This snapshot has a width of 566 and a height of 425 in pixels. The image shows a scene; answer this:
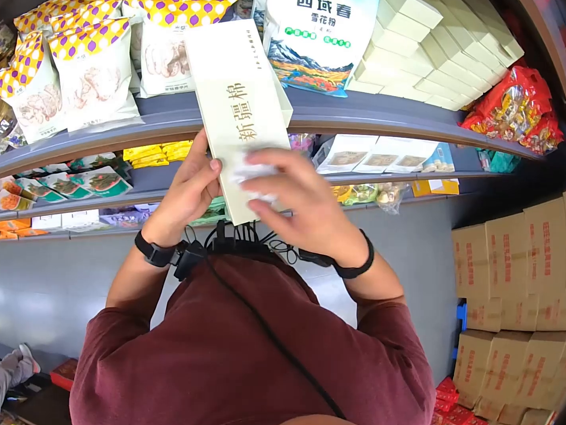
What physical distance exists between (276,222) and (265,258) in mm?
295

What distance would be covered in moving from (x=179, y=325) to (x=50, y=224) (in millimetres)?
1252

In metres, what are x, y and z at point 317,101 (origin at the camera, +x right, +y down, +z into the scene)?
(0.081, -0.237, 0.487)

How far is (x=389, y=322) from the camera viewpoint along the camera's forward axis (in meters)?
0.310

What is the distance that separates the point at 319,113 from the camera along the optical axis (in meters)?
0.499

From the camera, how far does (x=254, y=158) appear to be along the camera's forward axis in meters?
0.241

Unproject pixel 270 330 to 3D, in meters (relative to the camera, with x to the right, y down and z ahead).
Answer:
(-0.011, 0.127, 0.243)

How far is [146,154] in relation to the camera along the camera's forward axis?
69.3 cm

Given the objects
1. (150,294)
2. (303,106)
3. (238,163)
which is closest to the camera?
(238,163)

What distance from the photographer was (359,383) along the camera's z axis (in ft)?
0.623

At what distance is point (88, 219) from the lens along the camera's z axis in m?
0.925

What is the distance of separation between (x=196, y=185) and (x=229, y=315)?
0.157 m

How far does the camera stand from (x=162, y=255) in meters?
0.326

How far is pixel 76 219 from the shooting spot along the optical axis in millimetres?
903

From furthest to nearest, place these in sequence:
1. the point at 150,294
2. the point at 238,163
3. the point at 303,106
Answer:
the point at 303,106, the point at 150,294, the point at 238,163

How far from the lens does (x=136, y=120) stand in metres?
0.353

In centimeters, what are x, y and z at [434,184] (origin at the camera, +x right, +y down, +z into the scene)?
(115.7, -19.7, 157.5)

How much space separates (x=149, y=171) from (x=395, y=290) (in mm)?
842

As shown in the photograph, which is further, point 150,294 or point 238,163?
point 150,294

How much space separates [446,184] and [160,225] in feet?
6.429

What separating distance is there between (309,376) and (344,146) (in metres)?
0.741
